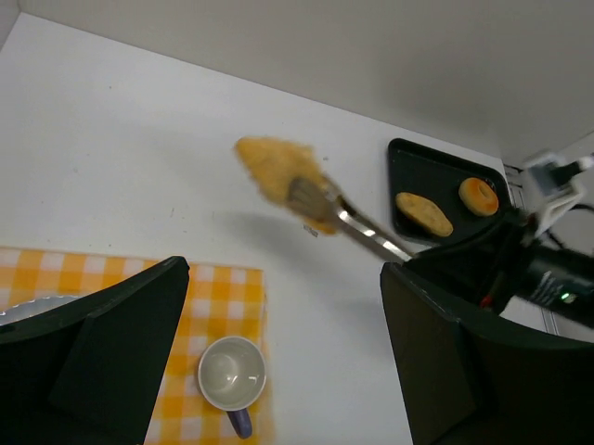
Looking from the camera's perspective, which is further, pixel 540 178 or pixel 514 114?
pixel 514 114

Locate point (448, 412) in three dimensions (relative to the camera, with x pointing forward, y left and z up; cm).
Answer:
(8.3, -3.5, -4.3)

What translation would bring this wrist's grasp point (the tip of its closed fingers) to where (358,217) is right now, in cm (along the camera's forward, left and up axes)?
(25.6, -7.5, 2.6)

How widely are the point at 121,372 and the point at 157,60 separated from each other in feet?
2.32

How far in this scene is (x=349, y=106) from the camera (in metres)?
0.80

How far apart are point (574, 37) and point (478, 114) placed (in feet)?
0.69

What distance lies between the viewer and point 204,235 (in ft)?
1.89

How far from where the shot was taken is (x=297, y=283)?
60.5cm

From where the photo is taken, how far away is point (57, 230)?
1.647ft

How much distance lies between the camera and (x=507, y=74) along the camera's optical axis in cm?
70.0

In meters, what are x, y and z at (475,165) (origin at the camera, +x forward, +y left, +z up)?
(0.882, -0.435, 0.147)

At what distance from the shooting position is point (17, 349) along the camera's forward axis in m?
0.06

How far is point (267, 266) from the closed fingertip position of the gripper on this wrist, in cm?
45.2

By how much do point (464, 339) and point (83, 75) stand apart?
0.72 meters

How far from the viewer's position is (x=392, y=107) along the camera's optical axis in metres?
0.79

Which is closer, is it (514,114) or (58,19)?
(58,19)

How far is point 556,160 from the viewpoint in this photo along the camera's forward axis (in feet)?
0.97

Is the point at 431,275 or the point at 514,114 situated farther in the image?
the point at 514,114

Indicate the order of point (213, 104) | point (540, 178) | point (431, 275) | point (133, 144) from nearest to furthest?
point (540, 178) < point (431, 275) < point (133, 144) < point (213, 104)

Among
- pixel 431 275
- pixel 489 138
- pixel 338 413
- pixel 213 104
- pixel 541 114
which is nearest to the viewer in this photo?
pixel 431 275

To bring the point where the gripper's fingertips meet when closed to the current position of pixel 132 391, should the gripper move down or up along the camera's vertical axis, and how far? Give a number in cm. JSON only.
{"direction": "down", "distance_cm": 3.0}

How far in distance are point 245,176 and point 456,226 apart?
0.47 meters

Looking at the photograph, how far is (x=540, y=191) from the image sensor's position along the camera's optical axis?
303 millimetres

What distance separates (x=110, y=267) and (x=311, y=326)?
309mm

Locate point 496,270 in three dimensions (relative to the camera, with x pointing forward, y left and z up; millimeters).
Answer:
(321, -177, -39)

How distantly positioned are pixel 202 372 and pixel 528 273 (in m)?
0.35

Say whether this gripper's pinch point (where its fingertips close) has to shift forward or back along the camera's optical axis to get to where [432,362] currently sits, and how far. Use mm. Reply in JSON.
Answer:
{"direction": "back", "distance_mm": 56}
